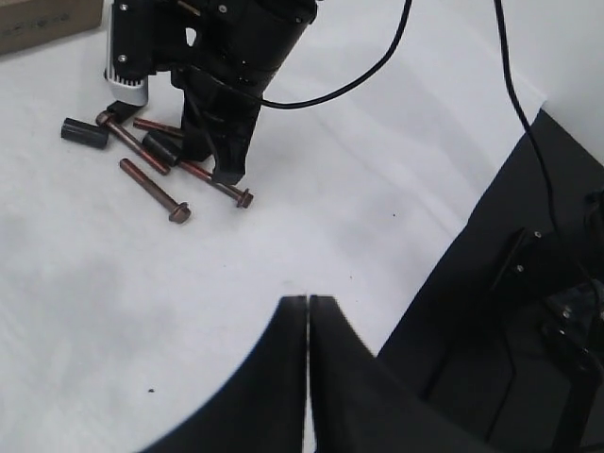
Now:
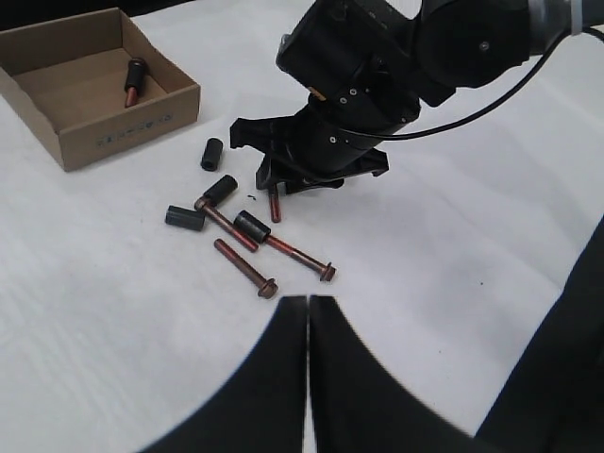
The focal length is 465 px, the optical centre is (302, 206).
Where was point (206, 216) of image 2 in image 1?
[110, 133]
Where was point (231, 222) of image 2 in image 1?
[139, 141]
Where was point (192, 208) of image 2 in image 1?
[94, 122]
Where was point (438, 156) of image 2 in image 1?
[361, 89]
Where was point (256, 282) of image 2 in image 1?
[166, 206]
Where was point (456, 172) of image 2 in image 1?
[377, 106]
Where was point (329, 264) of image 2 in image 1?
[247, 191]
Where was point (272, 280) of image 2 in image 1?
[184, 205]
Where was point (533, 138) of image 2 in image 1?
[451, 79]
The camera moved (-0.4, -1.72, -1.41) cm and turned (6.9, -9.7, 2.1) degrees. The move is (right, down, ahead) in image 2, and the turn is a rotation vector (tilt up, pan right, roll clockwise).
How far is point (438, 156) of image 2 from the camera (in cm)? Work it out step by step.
Match in image 1: (361, 89)
Lens distortion: small
Without the rotation = (361, 89) rotated by (-6.9, 9.7, -2.1) degrees = (438, 141)
Parallax in y = 141 - 156 = -15 px
Pixels from centre = 141 - 206 = -65 px
Depth = (focal length * move down - pixels from centre * move ahead) / parallax = (465 * (-1.72) - (-65) * (-1.41)) / (-15) = (-799.8 - 91.65) / (-15) = -891.45 / (-15) = 59.4 cm
